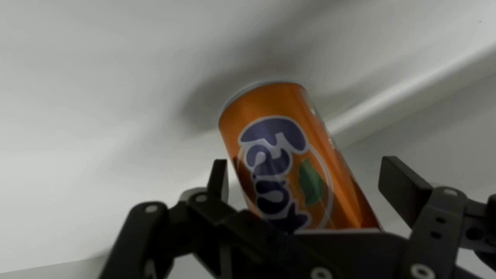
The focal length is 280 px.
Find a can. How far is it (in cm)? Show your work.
Position in the image: (276, 162)
Edges: (244, 198), (336, 147)
Span in pixels = sqrt((336 - 244)^2 + (198 - 147)^2) = 105 px
Physical span: about 5.5 cm
Distance = focal length * physical span / span in pixels = 280 * 5.5 / 105 = 14.7 cm
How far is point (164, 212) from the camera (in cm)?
10.6
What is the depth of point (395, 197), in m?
0.144
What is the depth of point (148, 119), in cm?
14.5
